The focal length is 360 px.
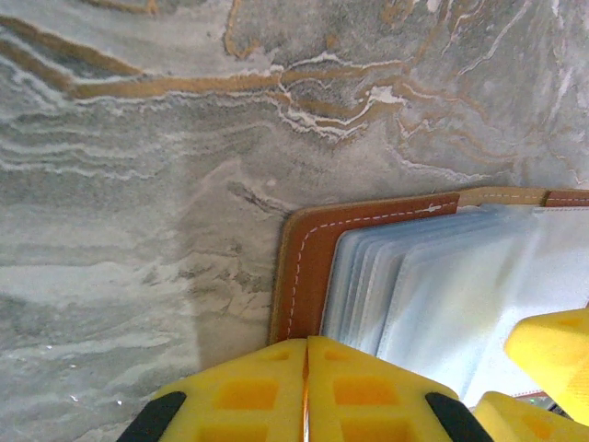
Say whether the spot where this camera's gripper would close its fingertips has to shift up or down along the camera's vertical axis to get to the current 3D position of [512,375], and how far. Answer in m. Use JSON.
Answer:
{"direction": "down", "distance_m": 0.034}

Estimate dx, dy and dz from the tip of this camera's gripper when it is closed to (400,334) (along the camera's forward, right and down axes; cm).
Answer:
(0.6, 2.7, -0.4)

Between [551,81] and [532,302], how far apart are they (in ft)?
0.27

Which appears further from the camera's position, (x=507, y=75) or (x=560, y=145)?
(x=560, y=145)

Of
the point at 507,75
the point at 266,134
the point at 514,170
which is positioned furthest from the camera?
the point at 514,170

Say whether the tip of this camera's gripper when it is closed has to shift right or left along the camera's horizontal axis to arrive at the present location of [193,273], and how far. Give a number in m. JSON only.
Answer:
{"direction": "left", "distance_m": 0.022}

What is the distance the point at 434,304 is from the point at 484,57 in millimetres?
67

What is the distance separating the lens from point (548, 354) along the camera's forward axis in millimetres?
112

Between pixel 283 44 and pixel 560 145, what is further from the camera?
pixel 560 145

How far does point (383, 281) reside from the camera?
0.09 m

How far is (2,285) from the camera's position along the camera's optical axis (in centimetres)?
5.2

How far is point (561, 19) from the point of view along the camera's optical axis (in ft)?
0.34

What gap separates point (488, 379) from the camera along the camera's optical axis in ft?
0.50

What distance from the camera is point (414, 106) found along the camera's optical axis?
0.09 meters

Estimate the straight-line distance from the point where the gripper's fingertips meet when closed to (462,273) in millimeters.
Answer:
50

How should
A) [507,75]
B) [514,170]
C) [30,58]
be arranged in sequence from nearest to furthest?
[30,58]
[507,75]
[514,170]

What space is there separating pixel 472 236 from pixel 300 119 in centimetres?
6.1

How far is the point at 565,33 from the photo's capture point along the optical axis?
10.9 cm

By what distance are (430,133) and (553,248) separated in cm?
8.4

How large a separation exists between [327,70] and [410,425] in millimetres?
63

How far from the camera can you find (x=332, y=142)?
0.249 feet

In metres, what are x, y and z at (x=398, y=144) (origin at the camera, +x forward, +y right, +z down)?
(0.087, 0.024, -0.019)

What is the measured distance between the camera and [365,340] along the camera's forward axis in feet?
0.31

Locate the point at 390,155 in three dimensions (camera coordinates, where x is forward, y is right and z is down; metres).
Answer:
(0.087, 0.022, -0.016)

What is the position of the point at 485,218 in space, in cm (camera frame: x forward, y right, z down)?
(10.7, 5.5, -0.1)

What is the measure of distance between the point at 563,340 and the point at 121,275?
0.400ft

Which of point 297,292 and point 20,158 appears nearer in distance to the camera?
point 20,158
